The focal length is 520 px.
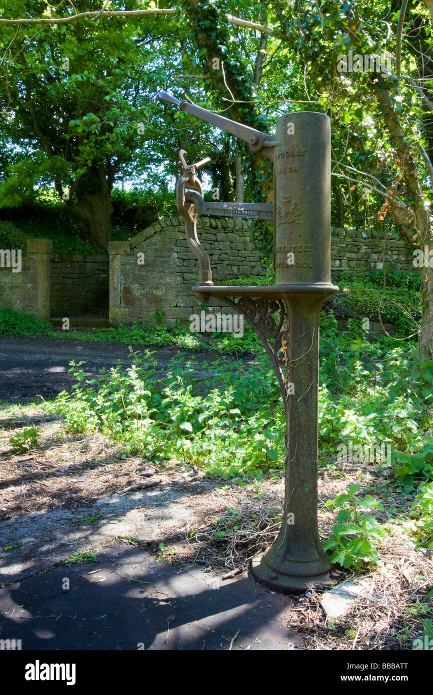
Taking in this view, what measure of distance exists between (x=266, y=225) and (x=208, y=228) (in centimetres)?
595

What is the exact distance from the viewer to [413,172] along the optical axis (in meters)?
5.79

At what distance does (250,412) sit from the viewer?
18.8 feet

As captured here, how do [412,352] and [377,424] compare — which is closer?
[377,424]

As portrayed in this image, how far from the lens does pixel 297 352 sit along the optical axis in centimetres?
264

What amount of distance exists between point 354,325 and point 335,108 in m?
6.68

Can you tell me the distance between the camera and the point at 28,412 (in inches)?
238

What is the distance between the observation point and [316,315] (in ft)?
8.74

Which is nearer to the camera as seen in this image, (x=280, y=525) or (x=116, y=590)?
(x=116, y=590)

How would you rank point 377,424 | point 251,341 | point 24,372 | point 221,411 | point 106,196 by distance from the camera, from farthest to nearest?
point 106,196
point 251,341
point 24,372
point 221,411
point 377,424

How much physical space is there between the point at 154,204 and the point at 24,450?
48.8 ft

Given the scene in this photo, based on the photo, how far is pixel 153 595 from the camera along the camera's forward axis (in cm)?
249

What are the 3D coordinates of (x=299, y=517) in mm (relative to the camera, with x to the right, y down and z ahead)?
(421, 865, 2650)

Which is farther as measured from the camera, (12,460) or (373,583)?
(12,460)

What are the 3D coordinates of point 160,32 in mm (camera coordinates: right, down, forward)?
(-1484, -8318, 13758)

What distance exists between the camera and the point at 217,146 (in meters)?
17.4

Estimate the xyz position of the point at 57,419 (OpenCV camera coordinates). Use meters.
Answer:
(-1.74, 0.79, 5.73)

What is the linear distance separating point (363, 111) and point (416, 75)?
3.84 metres

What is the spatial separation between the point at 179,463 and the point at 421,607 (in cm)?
241

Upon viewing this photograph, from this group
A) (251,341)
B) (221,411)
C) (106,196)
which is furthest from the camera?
(106,196)

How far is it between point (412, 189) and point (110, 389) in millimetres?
4019

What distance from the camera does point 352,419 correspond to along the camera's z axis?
3998mm

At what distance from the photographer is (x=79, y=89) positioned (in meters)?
11.6
